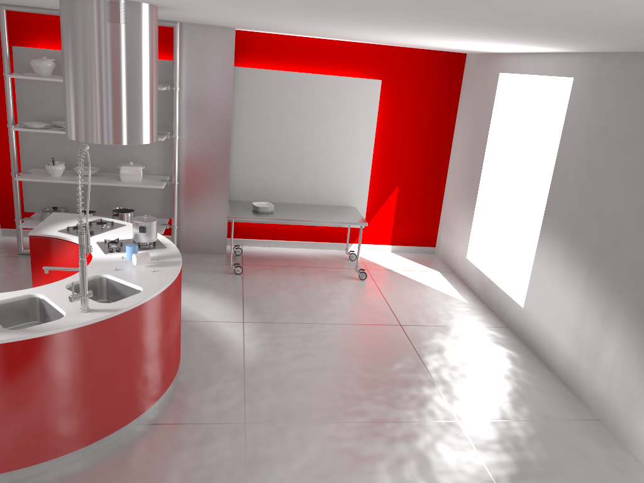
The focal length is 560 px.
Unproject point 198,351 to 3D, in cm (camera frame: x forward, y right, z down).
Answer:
(456, -101, 90)

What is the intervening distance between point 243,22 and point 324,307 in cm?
277

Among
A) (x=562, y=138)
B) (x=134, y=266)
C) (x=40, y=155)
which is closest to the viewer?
(x=134, y=266)

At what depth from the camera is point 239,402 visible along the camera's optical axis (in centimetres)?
393

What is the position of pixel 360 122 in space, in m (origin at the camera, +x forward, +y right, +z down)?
(6.61, 0.46, -1.41)

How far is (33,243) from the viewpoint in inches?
170

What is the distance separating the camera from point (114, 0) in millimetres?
3622

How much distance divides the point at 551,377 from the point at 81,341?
145 inches

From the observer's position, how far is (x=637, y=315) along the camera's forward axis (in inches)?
149

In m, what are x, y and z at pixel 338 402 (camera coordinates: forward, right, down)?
(4.05, 0.12, 1.17)

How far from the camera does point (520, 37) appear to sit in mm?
3629

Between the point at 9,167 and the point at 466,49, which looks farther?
the point at 9,167

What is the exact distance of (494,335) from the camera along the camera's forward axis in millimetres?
5342

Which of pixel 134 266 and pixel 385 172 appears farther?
pixel 385 172

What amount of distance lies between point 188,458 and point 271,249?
13.1 feet

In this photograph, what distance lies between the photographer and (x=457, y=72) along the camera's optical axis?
6.89 m

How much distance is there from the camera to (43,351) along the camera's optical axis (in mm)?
2892

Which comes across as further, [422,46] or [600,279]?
[422,46]

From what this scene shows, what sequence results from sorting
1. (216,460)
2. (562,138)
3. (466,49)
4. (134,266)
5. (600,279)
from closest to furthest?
(216,460) → (134,266) → (600,279) → (562,138) → (466,49)

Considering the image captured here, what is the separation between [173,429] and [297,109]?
402 centimetres

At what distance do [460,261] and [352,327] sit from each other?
2.14 meters

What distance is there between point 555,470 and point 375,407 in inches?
48.1

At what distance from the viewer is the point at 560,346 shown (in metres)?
4.66
